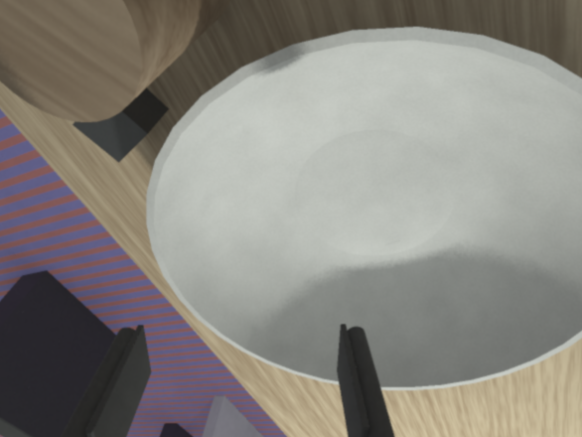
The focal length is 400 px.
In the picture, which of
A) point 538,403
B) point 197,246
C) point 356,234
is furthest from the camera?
point 538,403

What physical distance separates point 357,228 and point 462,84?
0.09m

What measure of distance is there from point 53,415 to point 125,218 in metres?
1.55

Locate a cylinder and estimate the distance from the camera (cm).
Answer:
(89, 38), 8.3 cm

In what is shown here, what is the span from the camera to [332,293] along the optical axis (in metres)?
0.22

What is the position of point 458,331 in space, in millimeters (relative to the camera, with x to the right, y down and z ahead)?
(83, 56, 199)

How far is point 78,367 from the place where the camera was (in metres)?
1.53

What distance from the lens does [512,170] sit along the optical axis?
0.16 meters

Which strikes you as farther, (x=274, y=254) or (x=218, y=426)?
(x=218, y=426)

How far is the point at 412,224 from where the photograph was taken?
19.3cm

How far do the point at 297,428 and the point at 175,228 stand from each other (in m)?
0.29

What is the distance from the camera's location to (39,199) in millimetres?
1252

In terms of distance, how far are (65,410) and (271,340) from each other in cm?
160.0

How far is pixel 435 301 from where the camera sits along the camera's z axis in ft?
0.68

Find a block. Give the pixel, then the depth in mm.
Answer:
[125, 125], 159 mm

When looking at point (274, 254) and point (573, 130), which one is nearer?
point (573, 130)

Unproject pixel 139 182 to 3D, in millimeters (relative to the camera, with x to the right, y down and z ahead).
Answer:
(-78, -19, 207)

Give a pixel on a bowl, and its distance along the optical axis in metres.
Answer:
(391, 207), 0.188 metres

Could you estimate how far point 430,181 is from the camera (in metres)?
0.18

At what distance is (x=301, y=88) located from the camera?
141mm
